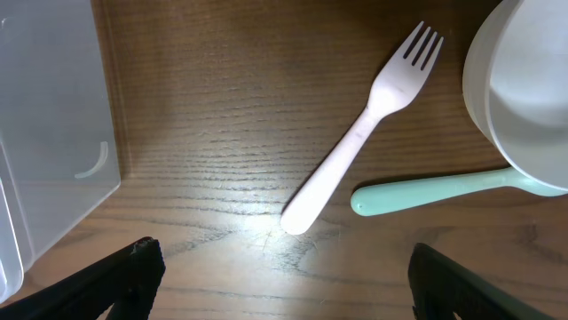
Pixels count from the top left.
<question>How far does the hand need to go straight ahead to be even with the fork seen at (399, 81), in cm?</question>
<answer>about 9.9 centimetres</answer>
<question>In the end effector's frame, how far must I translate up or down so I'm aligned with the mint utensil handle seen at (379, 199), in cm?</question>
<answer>3.7 centimetres down</answer>
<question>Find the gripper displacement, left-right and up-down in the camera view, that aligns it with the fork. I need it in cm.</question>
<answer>6.8 centimetres right and 4.3 centimetres up</answer>
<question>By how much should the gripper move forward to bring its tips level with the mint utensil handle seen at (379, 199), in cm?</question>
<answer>about 9.8 centimetres</answer>
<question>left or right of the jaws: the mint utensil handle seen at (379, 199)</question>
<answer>right</answer>
